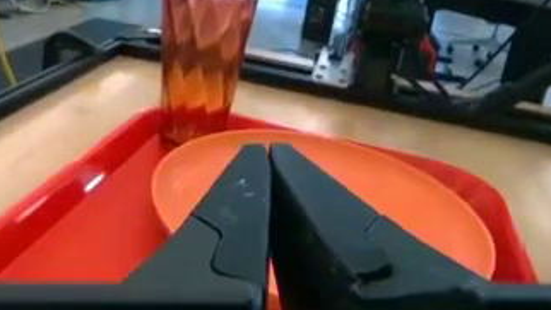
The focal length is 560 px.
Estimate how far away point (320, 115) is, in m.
0.685
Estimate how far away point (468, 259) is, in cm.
38.2
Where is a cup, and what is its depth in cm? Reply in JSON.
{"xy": [207, 5], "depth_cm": 48.5}
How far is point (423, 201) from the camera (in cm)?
44.9
